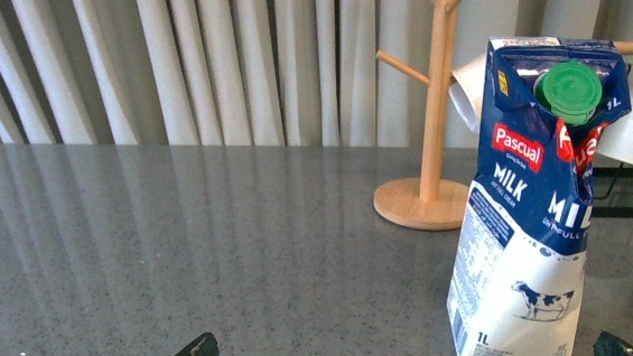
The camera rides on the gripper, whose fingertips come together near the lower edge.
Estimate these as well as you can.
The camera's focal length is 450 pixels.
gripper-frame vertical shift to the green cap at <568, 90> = Up: 25 millimetres.
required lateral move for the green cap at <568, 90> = Right.
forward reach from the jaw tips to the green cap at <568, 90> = 155 millimetres.
